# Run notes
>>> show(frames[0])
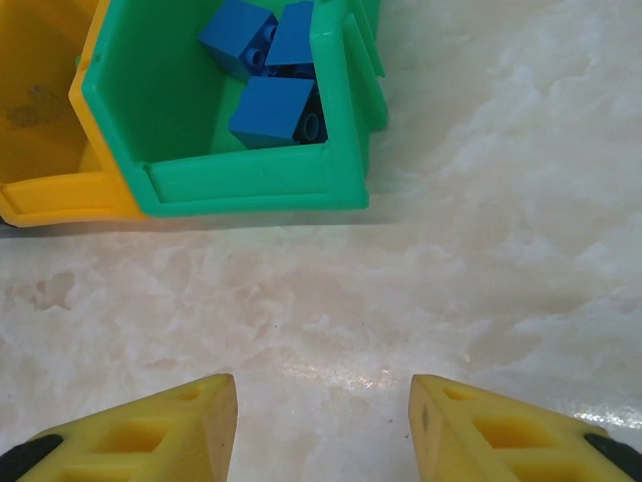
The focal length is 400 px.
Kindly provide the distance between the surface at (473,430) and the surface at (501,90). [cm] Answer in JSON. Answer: {"estimate_cm": 16.6}
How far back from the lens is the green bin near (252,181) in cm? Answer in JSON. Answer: {"estimate_cm": 17.4}
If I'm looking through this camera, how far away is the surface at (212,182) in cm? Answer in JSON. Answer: {"estimate_cm": 18.2}
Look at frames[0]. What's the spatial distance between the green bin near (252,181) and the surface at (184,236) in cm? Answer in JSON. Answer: {"estimate_cm": 8.2}
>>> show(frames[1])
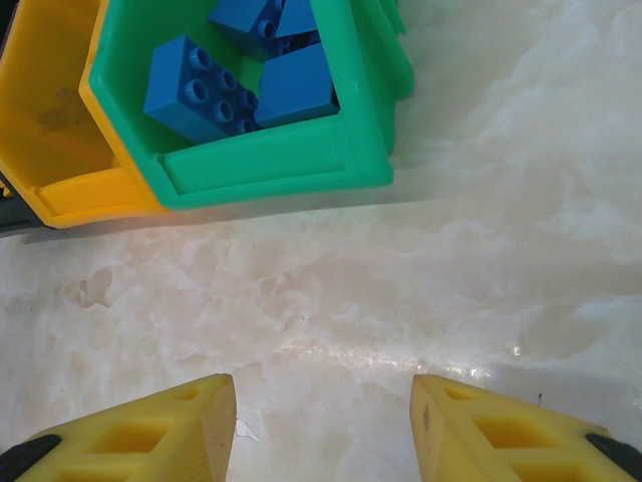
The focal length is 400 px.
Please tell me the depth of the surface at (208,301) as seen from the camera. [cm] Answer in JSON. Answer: {"estimate_cm": 21.3}
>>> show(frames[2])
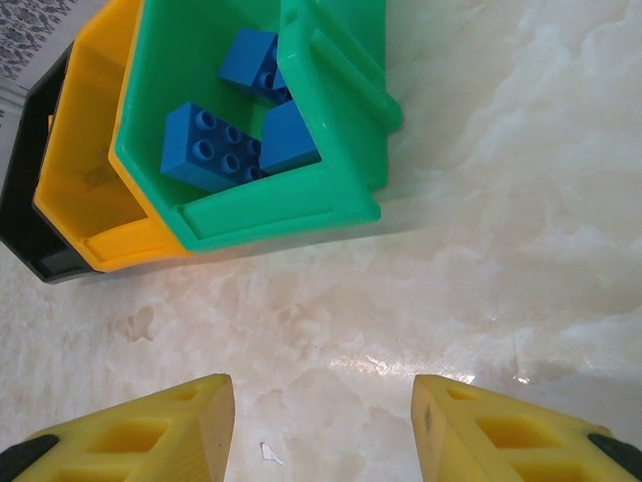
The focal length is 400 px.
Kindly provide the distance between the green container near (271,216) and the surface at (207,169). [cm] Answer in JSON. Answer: {"estimate_cm": 3.9}
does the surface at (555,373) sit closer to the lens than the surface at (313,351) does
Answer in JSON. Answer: {"estimate": true}
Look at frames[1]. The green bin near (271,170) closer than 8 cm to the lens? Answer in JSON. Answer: {"estimate": false}
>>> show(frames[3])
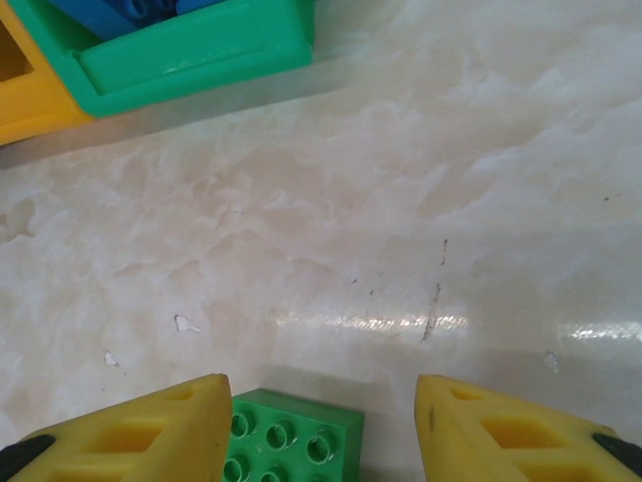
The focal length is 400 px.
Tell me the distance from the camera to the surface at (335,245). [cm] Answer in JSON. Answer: {"estimate_cm": 16.4}
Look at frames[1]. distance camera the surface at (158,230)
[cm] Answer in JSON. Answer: {"estimate_cm": 25.2}
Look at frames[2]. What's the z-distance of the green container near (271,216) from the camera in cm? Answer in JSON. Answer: {"estimate_cm": 17.8}
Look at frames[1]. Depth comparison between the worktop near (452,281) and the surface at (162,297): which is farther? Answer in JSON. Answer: {"estimate": "surface at (162,297)"}
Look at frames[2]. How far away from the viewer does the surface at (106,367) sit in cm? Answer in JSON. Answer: {"estimate_cm": 32.3}
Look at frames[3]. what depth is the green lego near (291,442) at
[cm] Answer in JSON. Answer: {"estimate_cm": 13.7}
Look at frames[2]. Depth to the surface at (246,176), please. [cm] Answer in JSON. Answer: {"estimate_cm": 20.3}
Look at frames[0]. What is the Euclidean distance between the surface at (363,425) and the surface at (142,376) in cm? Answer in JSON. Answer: {"estimate_cm": 12.7}
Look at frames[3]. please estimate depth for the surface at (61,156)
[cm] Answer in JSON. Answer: {"estimate_cm": 24.9}
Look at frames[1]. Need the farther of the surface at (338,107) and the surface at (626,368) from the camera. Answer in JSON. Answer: {"estimate": "surface at (338,107)"}
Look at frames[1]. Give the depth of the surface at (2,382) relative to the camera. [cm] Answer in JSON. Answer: {"estimate_cm": 31.0}
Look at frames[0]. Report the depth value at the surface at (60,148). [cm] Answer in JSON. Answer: {"estimate_cm": 27.6}
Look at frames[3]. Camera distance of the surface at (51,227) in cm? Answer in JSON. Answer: {"estimate_cm": 24.3}
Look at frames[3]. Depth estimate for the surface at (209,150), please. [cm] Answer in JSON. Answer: {"estimate_cm": 20.0}
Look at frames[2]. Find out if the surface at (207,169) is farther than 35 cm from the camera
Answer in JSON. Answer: {"estimate": false}
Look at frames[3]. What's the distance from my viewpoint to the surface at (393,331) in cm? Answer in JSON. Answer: {"estimate_cm": 14.8}
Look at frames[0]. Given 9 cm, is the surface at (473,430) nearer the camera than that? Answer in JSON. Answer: {"estimate": true}
